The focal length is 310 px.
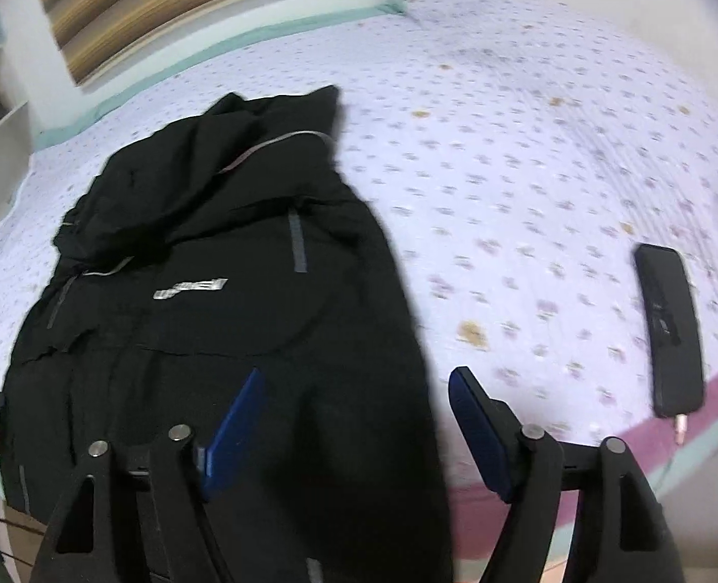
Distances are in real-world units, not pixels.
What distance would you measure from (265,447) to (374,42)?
806mm

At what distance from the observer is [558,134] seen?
1.011ft

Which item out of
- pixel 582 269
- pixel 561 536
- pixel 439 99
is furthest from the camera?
pixel 439 99

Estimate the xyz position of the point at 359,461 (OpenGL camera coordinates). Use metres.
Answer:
(0.000, -0.095, -0.161)

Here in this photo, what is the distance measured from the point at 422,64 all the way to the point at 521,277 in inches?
18.67

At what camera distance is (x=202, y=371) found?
0.206 metres

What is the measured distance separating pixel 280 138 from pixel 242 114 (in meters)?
0.068

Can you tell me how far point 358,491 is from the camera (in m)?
0.149

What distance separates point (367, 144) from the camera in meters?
0.351

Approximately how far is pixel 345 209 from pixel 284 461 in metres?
0.205

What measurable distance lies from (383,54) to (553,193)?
49.9cm

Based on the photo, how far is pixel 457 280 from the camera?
23.5 cm

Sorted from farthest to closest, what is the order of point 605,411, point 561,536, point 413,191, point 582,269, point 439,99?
point 439,99 → point 413,191 → point 582,269 → point 605,411 → point 561,536

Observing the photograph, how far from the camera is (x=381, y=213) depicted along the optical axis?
284 millimetres

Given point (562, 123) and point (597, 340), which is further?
point (562, 123)

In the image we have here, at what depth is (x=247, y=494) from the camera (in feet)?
0.492

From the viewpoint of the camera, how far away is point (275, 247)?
0.264m

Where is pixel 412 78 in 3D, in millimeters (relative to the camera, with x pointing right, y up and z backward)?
(91, 363, -446)

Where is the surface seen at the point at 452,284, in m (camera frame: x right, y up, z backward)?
(0.071, 0.005, -0.234)

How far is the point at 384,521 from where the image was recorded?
13.8 centimetres

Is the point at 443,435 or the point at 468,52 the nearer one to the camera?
the point at 443,435

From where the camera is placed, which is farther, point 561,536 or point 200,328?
point 200,328

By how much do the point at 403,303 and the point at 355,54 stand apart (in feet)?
2.077
